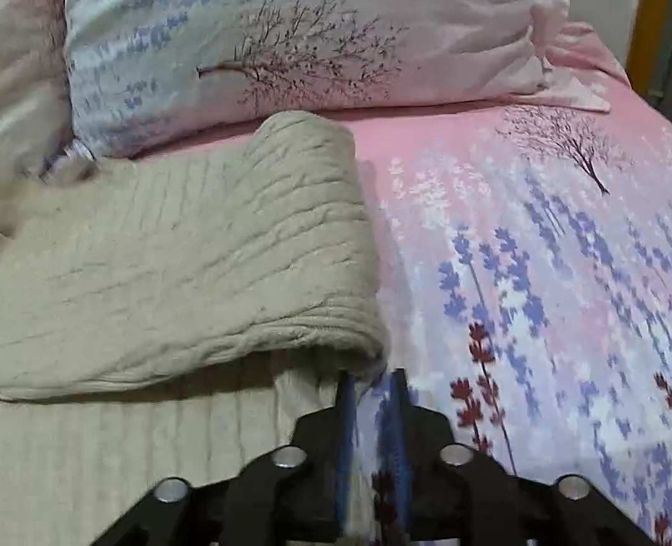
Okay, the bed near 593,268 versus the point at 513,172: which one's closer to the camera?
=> bed near 593,268
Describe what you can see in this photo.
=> A beige cable-knit item, partly folded over, lies on a bed with a pink, white and purple floral sheet. Pillows are behind it, one of them printed with a bare tree and purple flowers. A black two-fingered gripper reaches in from the bottom edge.
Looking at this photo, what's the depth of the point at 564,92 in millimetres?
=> 269
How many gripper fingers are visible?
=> Two fingers.
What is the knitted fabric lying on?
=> It is lying on a bed covered with a floral-print sheet.
